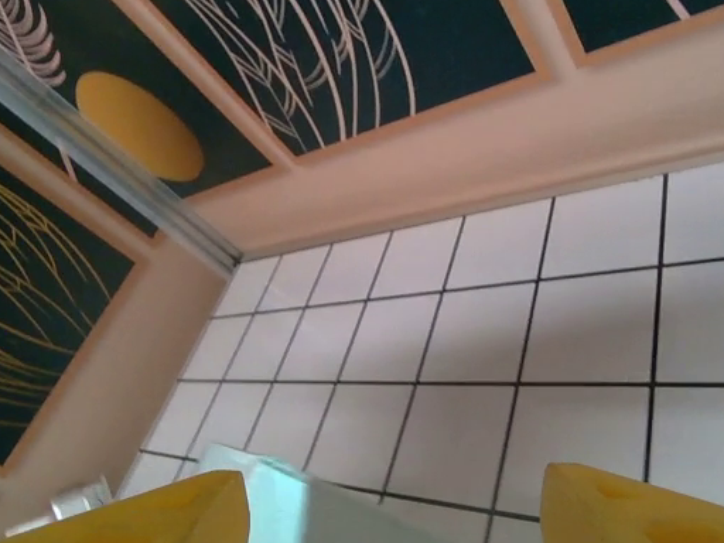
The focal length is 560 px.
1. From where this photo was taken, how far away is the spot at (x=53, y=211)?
Approximately 74.7 centimetres
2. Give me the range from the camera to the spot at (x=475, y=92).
Approximately 51.3 centimetres
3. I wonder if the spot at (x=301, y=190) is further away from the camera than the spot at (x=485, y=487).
Yes
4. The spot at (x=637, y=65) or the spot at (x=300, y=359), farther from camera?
The spot at (x=300, y=359)
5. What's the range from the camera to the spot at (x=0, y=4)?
Approximately 63.5 centimetres
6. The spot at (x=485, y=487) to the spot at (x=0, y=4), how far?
Approximately 70.7 centimetres
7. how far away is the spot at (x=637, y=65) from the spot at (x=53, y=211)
Approximately 70.2 centimetres
